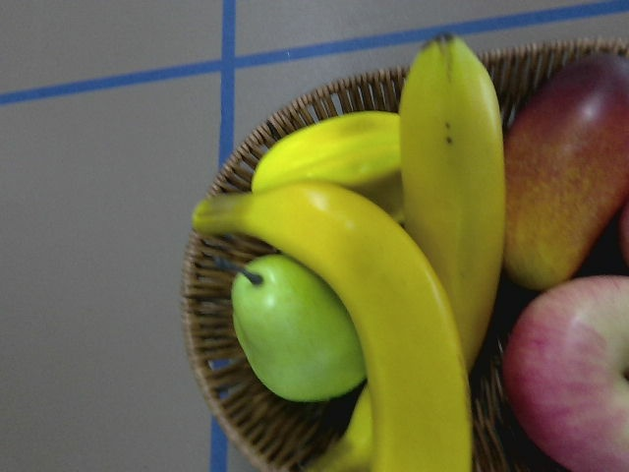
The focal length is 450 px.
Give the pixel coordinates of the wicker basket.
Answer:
[206,324]

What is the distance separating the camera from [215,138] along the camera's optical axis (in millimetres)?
306

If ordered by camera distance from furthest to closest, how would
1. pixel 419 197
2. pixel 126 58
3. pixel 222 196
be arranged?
pixel 126 58 > pixel 222 196 > pixel 419 197

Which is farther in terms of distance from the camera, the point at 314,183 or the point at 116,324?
the point at 116,324

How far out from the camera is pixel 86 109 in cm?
33.0

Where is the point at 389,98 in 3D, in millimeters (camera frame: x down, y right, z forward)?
(-77, 42, 257)

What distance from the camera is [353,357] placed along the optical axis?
191 millimetres

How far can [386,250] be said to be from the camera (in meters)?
0.17

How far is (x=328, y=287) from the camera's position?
0.19 meters

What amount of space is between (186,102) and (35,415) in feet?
0.73

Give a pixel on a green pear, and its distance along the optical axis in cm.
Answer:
[295,333], 18.4 cm

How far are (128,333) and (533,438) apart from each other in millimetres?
229

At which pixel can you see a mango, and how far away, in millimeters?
[566, 176], 194 millimeters

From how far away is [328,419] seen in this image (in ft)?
0.75

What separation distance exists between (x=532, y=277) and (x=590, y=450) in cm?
7.2

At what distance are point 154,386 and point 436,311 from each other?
7.37 inches

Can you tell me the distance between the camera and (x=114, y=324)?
28.6 centimetres

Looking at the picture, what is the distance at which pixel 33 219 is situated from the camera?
31.5 centimetres

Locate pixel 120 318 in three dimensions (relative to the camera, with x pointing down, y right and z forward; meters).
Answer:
(0.053, -0.123, 0.287)

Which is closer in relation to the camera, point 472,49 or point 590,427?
point 590,427
